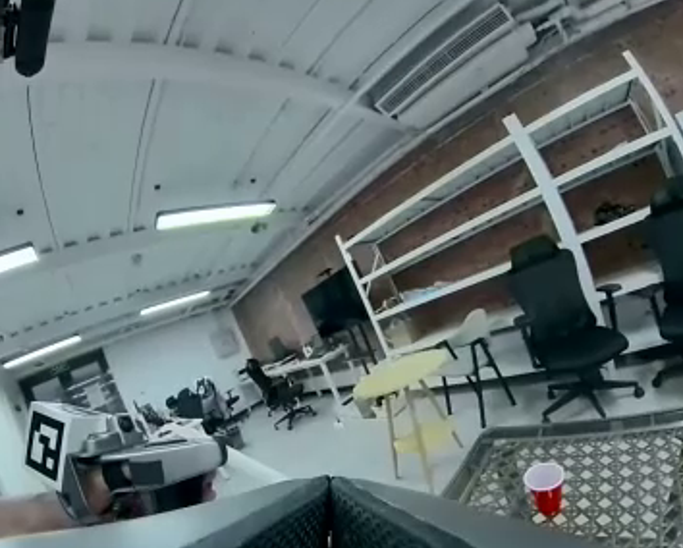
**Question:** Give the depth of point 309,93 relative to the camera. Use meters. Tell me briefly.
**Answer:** Looking through the camera, point 309,93 is about 2.041 meters away.

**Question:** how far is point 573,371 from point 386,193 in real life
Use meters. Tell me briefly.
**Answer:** The Euclidean distance from point 386,193 to point 573,371 measures 2.691 meters.

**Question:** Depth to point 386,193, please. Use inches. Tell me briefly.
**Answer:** The depth of point 386,193 is 136.0 inches.

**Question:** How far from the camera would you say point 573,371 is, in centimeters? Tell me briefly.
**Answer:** In camera coordinates, point 573,371 has a depth of 128.7 centimeters.

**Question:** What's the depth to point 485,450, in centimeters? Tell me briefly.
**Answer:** From the lens, point 485,450 is about 65.9 centimeters away.

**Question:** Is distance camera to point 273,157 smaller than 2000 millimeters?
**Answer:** no

